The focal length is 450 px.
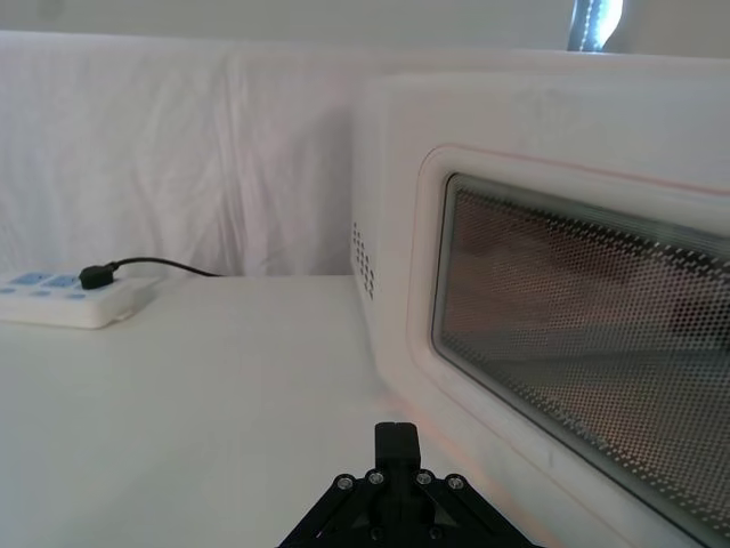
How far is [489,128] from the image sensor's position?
23.8 centimetres

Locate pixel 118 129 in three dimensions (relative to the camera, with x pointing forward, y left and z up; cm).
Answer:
(59.9, 33.5, 19.2)

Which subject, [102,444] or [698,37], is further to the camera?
[698,37]

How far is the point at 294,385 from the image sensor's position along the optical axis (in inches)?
15.60

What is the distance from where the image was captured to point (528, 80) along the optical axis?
216 mm

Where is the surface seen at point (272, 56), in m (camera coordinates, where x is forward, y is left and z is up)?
(0.589, 0.127, 0.284)

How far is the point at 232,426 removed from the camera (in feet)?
1.132

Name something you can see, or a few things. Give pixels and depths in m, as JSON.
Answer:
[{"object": "power strip", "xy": [71, 299], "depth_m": 0.473}, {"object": "desk", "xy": [183, 401], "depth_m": 0.371}]

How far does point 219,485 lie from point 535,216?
25.5 cm

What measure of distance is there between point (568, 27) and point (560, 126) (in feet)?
2.562

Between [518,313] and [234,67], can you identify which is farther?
[234,67]

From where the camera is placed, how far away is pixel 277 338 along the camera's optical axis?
0.473 metres

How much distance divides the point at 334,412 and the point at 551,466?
175 millimetres

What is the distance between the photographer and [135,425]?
0.342 m

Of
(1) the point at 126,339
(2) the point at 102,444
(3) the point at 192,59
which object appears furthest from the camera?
(3) the point at 192,59

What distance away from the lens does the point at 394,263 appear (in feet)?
1.111

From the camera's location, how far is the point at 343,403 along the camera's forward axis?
14.79 inches

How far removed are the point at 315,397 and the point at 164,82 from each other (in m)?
0.465
